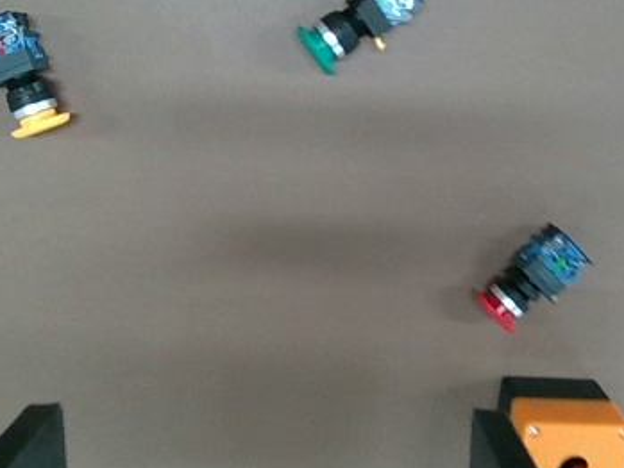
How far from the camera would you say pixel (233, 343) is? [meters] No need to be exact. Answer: It's about 0.53 m away.
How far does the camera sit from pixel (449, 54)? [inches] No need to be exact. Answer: Its depth is about 18 in.
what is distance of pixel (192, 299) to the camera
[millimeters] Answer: It's about 523 mm away.
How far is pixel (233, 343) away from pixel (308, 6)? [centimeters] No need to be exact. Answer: Somewhere around 26 cm.
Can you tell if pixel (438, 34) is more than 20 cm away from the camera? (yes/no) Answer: Yes.
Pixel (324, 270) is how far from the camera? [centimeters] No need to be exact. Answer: Estimated at 52 cm.
